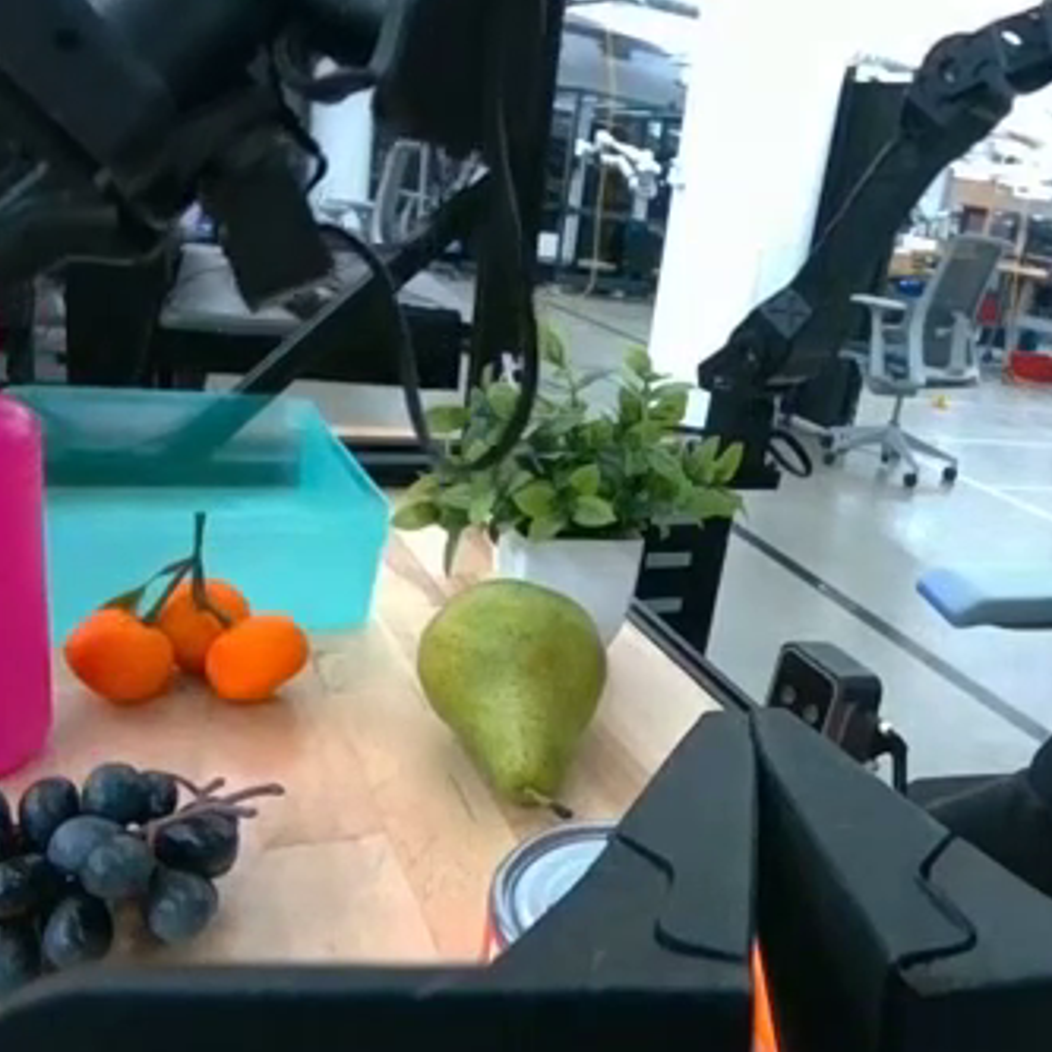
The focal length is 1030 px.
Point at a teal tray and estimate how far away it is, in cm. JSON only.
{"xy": [314, 554], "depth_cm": 50.4}
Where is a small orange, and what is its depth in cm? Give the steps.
Pixel: (194, 627)
Edges: (175, 646), (225, 581)
Apparent size = √((225 - 175)² + (646 - 581)²) = 82 px
Real size ≈ 3.5 cm
Distance from the camera = focal length · real size / apparent size = 1030 · 3.5 / 82 = 44.0 cm
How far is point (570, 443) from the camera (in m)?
0.484
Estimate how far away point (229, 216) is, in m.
0.345
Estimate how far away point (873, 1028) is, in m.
0.064
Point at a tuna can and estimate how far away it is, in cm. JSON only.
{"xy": [544, 864], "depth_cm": 31.9}
